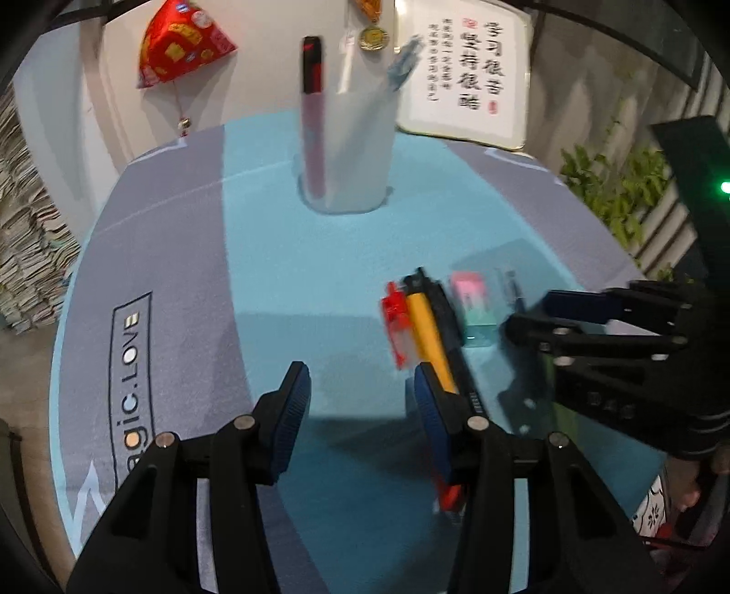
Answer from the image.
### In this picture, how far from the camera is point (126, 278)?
15.6 cm, roughly.

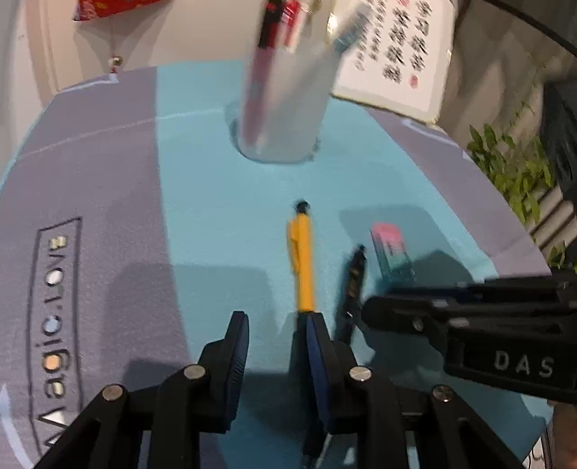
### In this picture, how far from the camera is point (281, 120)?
18.6 cm, roughly.

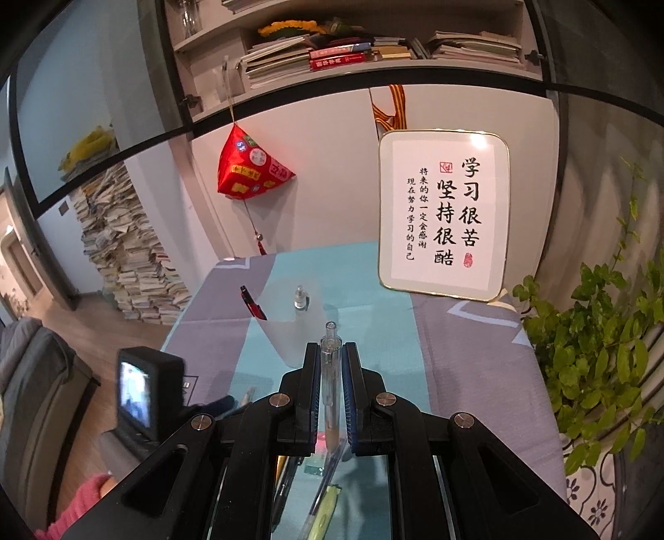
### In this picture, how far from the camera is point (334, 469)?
20.2 cm, roughly.

